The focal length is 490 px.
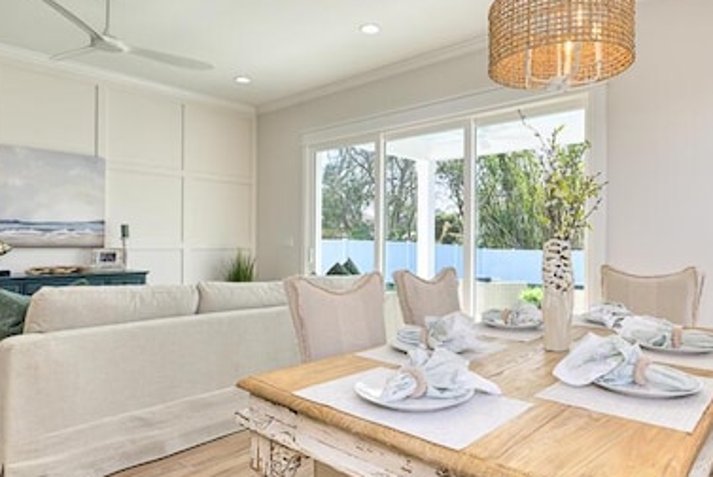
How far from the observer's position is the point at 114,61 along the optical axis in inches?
197

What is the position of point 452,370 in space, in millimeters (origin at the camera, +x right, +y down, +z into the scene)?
(232, 310, 1142)

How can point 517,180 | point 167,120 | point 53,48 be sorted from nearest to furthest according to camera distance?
point 517,180, point 53,48, point 167,120

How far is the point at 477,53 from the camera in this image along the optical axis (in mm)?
4106

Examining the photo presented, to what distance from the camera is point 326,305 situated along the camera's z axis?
184 centimetres

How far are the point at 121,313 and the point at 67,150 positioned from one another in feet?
10.9

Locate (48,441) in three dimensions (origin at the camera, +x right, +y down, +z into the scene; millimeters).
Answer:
(-1289, 862, 2202)

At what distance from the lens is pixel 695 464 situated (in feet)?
2.94

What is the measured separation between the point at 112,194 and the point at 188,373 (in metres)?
3.38

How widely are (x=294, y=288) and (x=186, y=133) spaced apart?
4679 millimetres

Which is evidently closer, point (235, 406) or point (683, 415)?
point (683, 415)

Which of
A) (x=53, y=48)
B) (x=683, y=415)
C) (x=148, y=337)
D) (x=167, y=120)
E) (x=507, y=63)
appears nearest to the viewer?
(x=683, y=415)

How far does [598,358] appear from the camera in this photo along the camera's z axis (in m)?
1.24

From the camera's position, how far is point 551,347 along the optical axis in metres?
1.59

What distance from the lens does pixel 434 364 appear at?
117cm

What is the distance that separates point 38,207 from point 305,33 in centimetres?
298

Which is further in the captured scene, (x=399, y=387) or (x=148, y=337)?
(x=148, y=337)

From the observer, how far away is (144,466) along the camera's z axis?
2482 millimetres

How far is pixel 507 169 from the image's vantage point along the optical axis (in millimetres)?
4009

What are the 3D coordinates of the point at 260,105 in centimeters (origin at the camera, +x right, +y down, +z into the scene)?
(-118, -169, 638)

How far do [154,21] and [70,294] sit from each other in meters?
2.60

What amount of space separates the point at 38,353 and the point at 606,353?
218 cm
